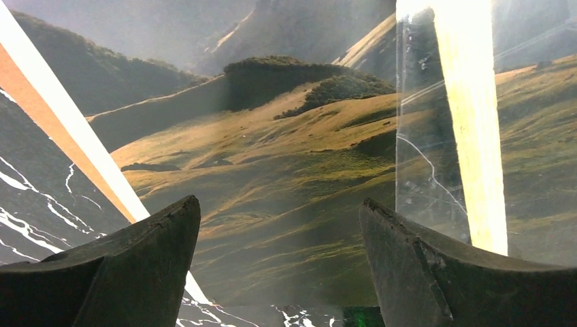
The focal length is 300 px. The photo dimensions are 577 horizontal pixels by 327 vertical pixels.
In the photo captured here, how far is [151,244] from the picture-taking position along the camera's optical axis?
0.09 metres

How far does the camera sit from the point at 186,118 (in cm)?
14.5

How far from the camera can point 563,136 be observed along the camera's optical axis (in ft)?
0.41

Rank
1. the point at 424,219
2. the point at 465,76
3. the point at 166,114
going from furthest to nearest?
the point at 424,219 > the point at 166,114 > the point at 465,76

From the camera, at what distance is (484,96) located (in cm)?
12.0

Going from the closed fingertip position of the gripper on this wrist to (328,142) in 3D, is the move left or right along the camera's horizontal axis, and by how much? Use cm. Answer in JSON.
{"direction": "right", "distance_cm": 2.5}

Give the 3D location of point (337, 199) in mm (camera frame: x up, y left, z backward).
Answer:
(-19, -31, -168)

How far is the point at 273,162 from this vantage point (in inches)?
6.13

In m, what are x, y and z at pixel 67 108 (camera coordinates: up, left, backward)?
(0.029, 0.110, -0.148)

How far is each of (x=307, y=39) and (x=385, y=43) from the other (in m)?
0.03

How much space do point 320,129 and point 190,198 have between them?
0.07 m

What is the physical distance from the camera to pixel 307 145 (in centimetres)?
14.6

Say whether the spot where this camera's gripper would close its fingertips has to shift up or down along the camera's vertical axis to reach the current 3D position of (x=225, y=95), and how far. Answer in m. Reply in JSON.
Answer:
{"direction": "up", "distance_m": 0.050}

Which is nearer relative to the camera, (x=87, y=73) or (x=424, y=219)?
(x=87, y=73)

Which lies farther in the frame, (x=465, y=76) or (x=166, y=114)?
(x=166, y=114)

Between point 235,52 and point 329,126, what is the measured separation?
0.175 ft

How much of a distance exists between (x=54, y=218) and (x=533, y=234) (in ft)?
1.05

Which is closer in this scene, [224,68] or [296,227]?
[224,68]

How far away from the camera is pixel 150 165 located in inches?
6.54

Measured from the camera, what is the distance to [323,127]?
0.14 metres

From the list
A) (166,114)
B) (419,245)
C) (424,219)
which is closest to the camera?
(419,245)

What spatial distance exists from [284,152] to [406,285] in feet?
0.27

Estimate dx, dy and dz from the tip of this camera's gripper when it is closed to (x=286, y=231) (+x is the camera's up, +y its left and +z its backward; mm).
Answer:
(-24, -5, -40)

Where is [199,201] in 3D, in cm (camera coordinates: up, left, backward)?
(-2.1, 5.1, -18.1)

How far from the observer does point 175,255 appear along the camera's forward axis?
0.11 m

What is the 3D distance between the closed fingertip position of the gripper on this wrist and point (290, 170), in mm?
19
